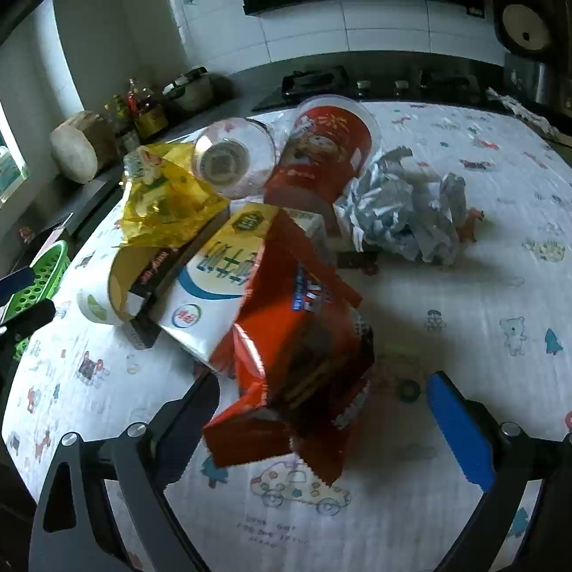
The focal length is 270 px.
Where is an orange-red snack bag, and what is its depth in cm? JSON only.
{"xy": [302, 350], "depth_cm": 9.5}
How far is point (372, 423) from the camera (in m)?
0.126
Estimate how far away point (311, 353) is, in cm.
9.8
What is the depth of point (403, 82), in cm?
54.9
